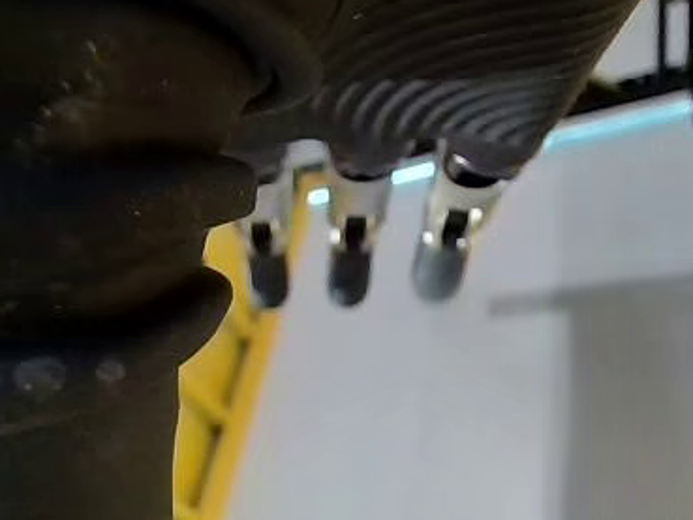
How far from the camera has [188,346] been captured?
0.07 metres

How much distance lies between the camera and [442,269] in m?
0.19

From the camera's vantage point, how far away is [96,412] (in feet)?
0.19

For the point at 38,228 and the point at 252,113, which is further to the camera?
the point at 252,113

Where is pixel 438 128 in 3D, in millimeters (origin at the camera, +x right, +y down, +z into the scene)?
(15, -21, 101)

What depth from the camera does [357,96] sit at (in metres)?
0.09

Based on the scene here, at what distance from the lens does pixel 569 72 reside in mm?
86

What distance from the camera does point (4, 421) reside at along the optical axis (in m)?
0.05

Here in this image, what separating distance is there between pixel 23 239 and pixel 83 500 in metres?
0.04

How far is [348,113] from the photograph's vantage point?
0.10 m

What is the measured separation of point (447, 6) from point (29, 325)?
0.187 ft

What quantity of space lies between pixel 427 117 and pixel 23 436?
0.07 metres

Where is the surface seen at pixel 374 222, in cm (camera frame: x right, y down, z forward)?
(0.9, -1.1, 18.7)

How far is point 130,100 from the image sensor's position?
0.05 meters

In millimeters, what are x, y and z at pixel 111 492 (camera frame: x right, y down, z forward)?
(-29, 29, 65)

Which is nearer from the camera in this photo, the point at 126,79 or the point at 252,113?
the point at 126,79

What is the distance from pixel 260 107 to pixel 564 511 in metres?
0.64

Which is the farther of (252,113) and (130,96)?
(252,113)

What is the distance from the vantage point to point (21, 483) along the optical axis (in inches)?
2.25

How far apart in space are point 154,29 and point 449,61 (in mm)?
45
